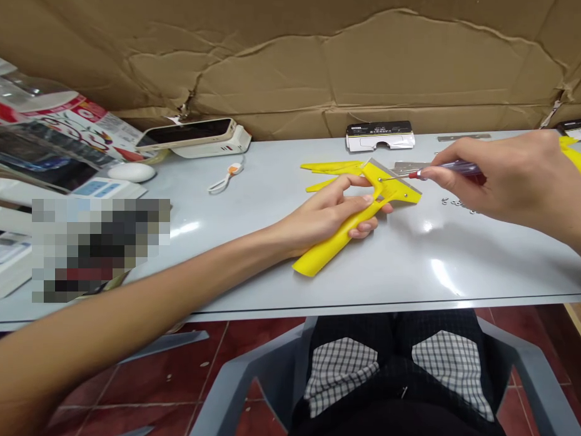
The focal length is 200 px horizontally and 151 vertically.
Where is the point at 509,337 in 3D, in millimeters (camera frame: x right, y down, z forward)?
(415, 336, 268)

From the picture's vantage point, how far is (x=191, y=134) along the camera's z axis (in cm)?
51.8

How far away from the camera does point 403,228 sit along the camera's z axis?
229 mm

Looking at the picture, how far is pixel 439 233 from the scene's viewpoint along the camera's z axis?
0.203m

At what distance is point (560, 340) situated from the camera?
1.401ft

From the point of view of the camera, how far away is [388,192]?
22.8 centimetres

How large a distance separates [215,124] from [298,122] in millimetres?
172

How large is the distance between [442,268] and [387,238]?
80 mm

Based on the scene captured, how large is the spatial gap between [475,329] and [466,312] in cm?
4.5

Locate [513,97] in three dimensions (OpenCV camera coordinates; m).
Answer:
(0.339, -0.274, 0.211)

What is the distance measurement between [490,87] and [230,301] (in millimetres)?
544

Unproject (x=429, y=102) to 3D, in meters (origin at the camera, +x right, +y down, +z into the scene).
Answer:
(0.215, -0.265, 0.280)

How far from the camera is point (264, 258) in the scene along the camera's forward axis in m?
0.241

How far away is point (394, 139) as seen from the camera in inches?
12.19

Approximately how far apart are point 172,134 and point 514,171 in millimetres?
574

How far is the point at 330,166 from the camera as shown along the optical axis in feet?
1.107

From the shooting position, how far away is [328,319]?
0.475m

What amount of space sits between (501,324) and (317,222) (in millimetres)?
1130
